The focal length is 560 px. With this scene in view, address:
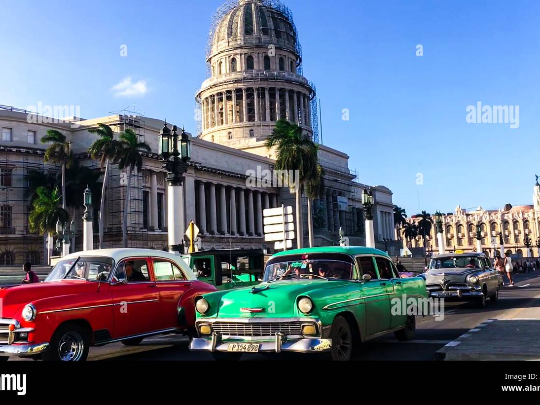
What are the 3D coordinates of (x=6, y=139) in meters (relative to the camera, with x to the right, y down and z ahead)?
(-24.31, -5.77, 51.60)

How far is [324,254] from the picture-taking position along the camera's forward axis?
9.40 metres

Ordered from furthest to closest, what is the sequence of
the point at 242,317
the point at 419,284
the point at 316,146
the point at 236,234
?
the point at 236,234 → the point at 316,146 → the point at 419,284 → the point at 242,317

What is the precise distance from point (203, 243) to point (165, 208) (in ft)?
20.1

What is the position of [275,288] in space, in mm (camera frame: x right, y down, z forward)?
(89, 1283, 8351)

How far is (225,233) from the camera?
67.9 m

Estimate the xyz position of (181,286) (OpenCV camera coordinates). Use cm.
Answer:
(-174, 166, 1101)

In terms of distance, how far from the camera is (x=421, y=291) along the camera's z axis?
1148cm

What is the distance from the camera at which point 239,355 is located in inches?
337

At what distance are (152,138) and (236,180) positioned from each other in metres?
15.8

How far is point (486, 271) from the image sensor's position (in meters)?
17.7

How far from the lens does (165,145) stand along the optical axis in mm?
19218

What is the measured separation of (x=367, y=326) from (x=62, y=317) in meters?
4.73

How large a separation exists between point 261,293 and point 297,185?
37.0 meters

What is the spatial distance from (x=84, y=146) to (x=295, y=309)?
5209 centimetres

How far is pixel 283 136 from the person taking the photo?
44.9 meters

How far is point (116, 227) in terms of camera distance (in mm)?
53653

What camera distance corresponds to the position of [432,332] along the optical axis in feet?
39.7

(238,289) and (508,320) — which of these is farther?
(508,320)

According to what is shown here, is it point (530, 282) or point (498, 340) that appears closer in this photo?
point (498, 340)

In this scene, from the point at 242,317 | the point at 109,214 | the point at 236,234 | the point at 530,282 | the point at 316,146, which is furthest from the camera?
the point at 236,234

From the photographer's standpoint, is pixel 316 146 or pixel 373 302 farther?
pixel 316 146

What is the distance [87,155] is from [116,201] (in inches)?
213
